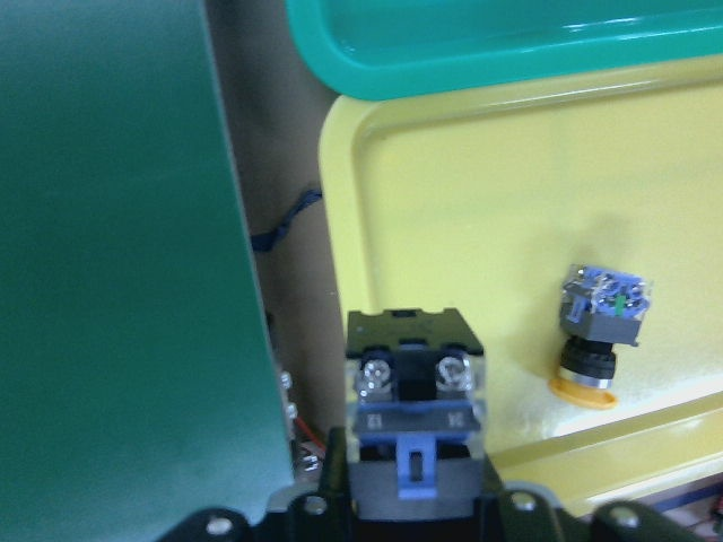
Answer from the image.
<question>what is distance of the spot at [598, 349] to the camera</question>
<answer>Its depth is about 267 millimeters.</answer>
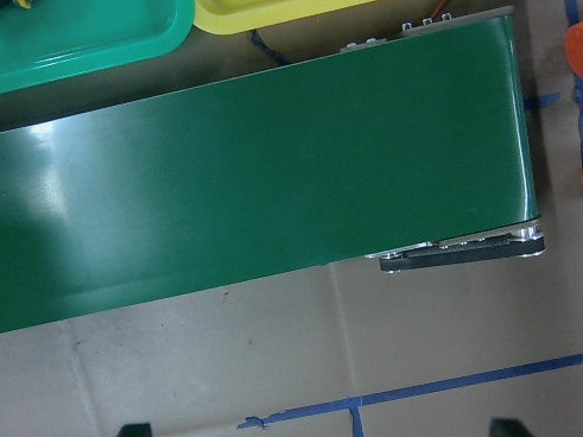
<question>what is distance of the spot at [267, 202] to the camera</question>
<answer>Its depth is about 409 millimeters.</answer>
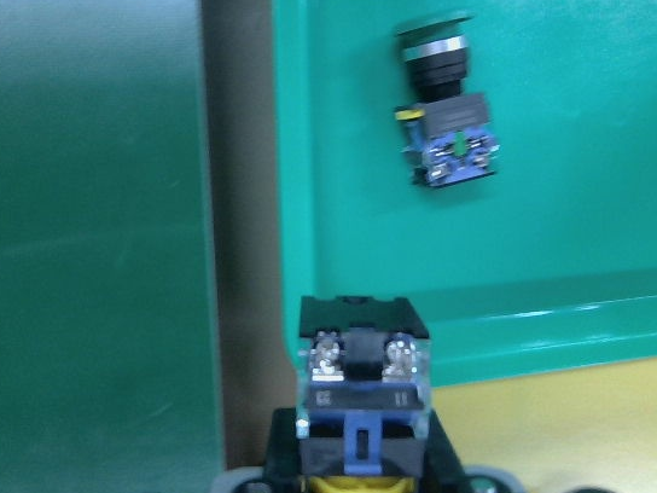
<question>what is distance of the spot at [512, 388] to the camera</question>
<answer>Its depth is about 315 millimeters.</answer>
